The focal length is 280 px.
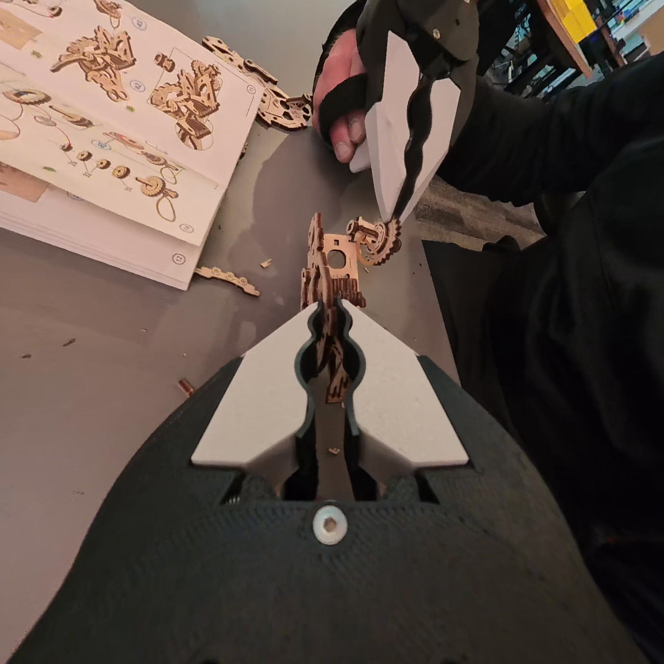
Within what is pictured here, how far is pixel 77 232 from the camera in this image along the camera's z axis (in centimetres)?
13.7

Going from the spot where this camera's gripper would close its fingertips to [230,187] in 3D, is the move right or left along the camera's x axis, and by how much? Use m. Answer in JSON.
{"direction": "left", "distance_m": 0.074}

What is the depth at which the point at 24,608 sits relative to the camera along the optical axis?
4.15 inches

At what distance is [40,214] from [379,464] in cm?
18.4

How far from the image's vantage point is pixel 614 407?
25.4 centimetres

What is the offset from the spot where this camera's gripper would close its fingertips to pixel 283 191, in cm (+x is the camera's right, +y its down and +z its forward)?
(-4.0, -10.0, 7.8)

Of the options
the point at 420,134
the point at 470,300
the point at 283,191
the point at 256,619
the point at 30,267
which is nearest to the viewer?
the point at 256,619

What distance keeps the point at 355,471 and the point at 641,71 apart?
1.573 ft

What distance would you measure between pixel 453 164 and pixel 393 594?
43.1 cm

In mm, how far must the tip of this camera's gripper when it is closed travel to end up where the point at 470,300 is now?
304

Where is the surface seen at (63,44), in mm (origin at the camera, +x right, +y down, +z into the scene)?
(-156, -167, 162)

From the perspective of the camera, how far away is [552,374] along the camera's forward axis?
30.3 centimetres

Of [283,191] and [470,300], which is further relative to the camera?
[470,300]

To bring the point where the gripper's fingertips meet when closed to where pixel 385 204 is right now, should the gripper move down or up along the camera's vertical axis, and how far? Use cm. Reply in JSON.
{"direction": "up", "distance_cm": 6.4}

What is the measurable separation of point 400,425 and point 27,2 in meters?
0.296

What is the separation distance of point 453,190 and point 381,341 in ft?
7.503

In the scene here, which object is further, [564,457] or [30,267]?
[564,457]

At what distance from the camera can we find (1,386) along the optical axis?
4.63 inches

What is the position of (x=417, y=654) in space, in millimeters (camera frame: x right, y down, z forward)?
(11, 43, 37)

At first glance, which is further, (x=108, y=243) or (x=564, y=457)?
(x=564, y=457)

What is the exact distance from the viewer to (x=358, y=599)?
0.041m

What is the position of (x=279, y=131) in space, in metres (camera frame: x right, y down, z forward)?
(-0.046, -0.176, 0.246)

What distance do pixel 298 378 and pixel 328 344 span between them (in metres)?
0.063

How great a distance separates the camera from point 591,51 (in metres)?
2.549

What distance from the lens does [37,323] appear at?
0.129 metres

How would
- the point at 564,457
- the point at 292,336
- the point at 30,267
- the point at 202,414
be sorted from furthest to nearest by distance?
the point at 564,457 → the point at 30,267 → the point at 292,336 → the point at 202,414

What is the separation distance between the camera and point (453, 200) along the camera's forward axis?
1.922m
